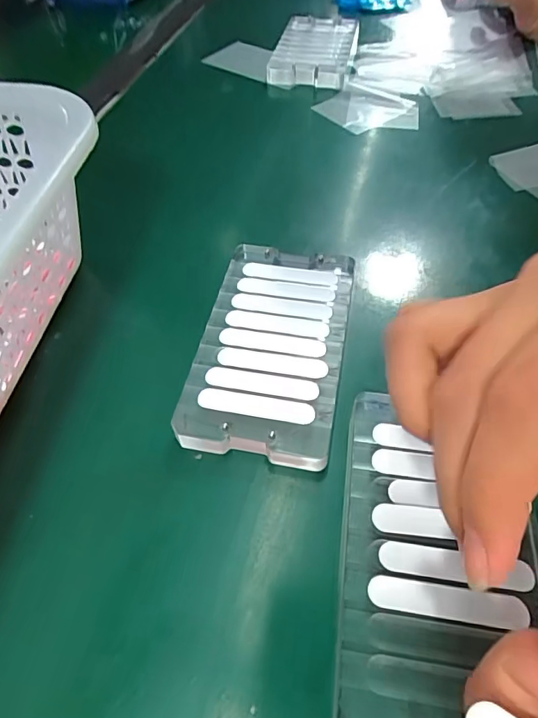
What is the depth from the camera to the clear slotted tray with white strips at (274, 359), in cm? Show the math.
Opposite edges: (272, 247), (243, 452)
Actual size parallel to the image plane ≈ 10.2 cm
Apparent size = √((272 - 243)² + (452 - 247)²) = 207 px
Focal length ≈ 470 px
Distance = focal length × actual size / apparent size = 470 × 10.2 / 207 = 23.2 cm
